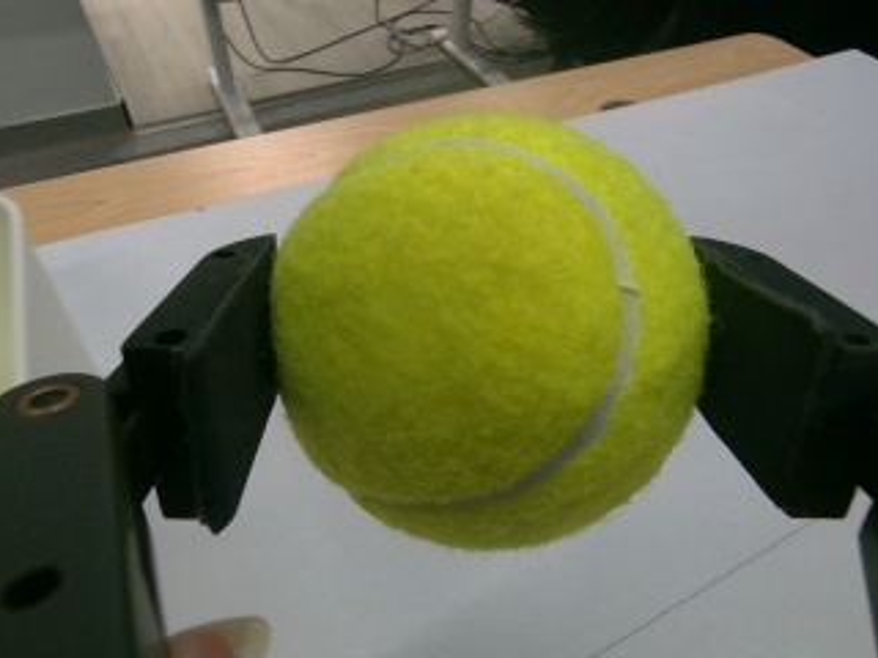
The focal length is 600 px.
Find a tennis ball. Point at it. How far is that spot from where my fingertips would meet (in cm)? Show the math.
Where the fingertips would meet: pixel (467, 303), depth ≈ 10.8 cm
Tennis ball: pixel (492, 308), depth ≈ 7.9 cm
Forward = object depth - fingertip depth = 7.9 - 10.8 = -2.9 cm
Right of the fingertips ≈ 0.2 cm
Down from the fingertips ≈ 0.2 cm
Straight-line distance = sqrt(forward^2 + right^2 + down^2) = sqrt((-2.9)^2 + 0.2^2 + 0.2^2) = 2.9 cm
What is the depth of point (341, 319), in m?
0.087
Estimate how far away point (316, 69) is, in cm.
194.0
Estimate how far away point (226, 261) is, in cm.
9.8
